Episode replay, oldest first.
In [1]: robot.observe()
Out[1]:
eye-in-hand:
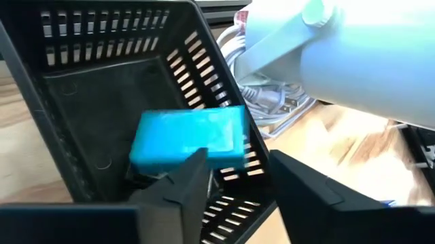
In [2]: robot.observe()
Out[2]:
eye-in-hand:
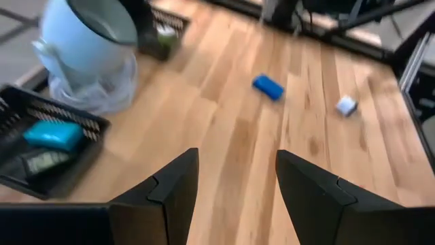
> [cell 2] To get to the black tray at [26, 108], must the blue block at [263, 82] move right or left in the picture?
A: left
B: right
A
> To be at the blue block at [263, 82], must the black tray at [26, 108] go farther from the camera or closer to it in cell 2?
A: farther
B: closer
A
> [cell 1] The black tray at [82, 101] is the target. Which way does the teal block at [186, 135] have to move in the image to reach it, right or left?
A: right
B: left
B
